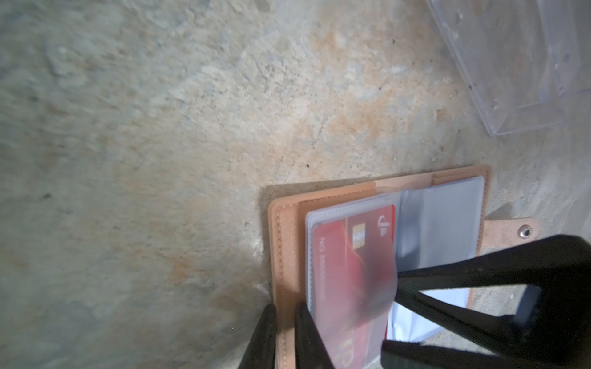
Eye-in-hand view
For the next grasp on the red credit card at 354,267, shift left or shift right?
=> right
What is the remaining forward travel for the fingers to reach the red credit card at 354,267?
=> 2.0 cm
